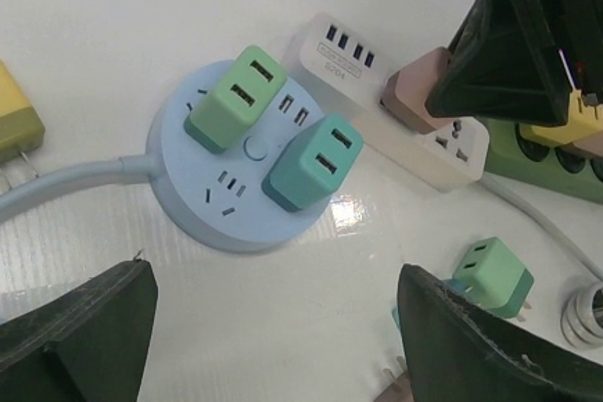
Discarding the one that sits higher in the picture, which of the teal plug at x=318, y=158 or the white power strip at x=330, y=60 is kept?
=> the teal plug
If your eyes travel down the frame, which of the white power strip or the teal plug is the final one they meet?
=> the teal plug
